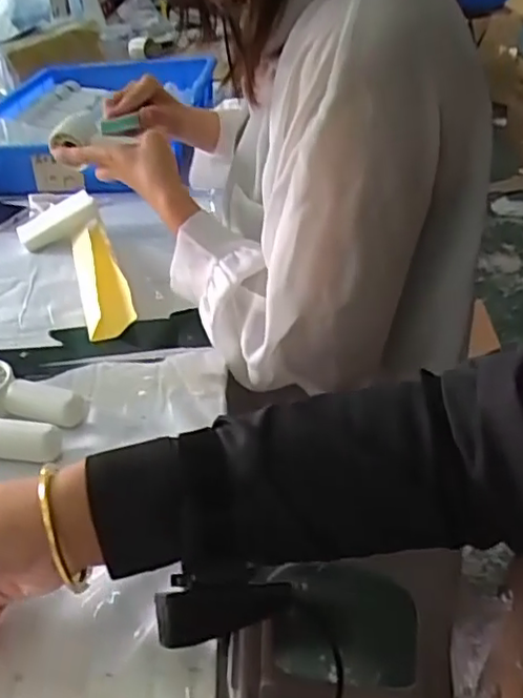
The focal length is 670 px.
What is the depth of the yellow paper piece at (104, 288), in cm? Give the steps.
Edge pixels: (91, 220), (116, 338)
True size ≈ 13.6 cm
Apparent size = √((116 − 91)² + (338 − 220)²) = 121 px
Distance = focal length × true size ÷ apparent size = 670 × 13.6 ÷ 121 = 75.3 cm
